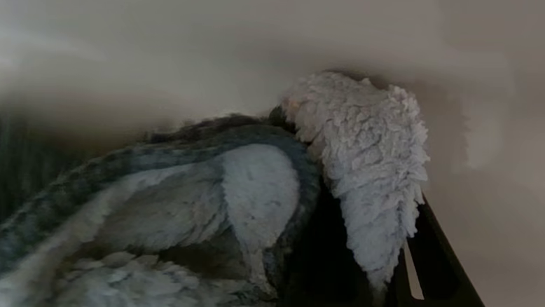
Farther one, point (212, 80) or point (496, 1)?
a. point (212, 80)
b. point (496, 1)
a
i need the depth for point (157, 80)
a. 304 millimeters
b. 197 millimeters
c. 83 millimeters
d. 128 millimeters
d
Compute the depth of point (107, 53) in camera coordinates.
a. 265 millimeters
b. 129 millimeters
b
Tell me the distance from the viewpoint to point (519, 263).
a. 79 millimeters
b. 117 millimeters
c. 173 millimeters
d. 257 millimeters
b
